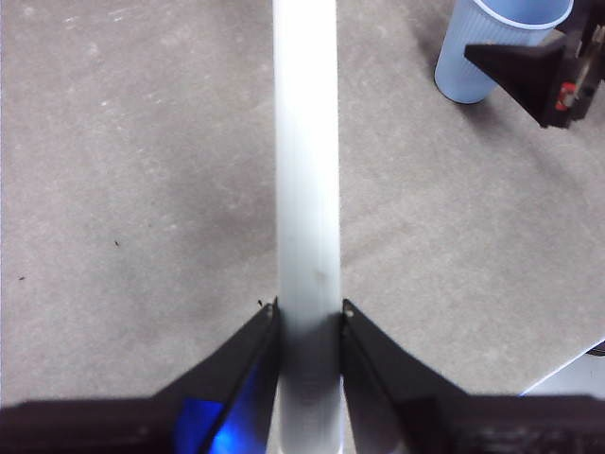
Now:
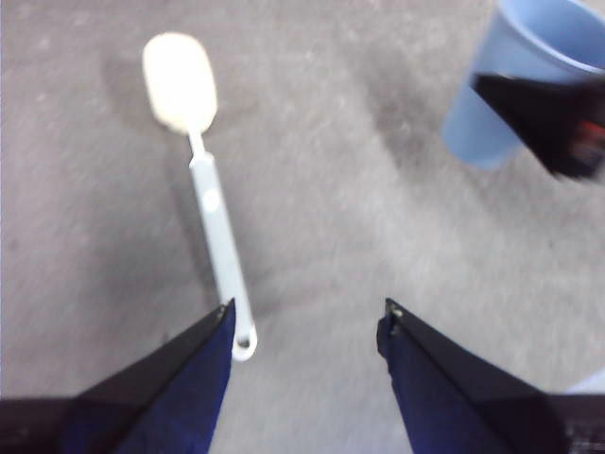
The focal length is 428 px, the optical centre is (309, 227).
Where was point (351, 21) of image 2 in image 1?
out of view
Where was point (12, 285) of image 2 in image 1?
[125, 275]
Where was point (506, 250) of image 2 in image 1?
[587, 153]
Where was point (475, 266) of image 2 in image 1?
[553, 178]
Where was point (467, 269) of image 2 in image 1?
[545, 182]
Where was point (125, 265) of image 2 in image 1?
[211, 241]
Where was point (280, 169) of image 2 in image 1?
hidden
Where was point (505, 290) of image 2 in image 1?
[590, 197]
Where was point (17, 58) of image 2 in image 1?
[74, 70]
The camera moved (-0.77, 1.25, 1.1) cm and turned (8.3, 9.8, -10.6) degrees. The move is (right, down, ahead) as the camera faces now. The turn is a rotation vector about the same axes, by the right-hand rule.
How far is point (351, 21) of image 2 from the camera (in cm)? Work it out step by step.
Match in image 1: out of view, so can't triangulate
Depth: about 53.3 cm
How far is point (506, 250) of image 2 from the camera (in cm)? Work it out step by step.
Match in image 1: (587, 153)
Lens distortion: small
Corrected for the turn = (587, 153) rotated by (-8.3, -9.8, 10.6) degrees = (494, 260)
Parallax in x = 494 - 506 = -12 px
Pixels from centre = 494 - 309 = 185 px
Depth = (focal length * move right - pixels from centre * move ahead) / parallax = (428 * (-0.77) - 185 * 1.1) / (-12) = (-329.56 - 203.5) / (-12) = -533.06 / (-12) = 44.4 cm
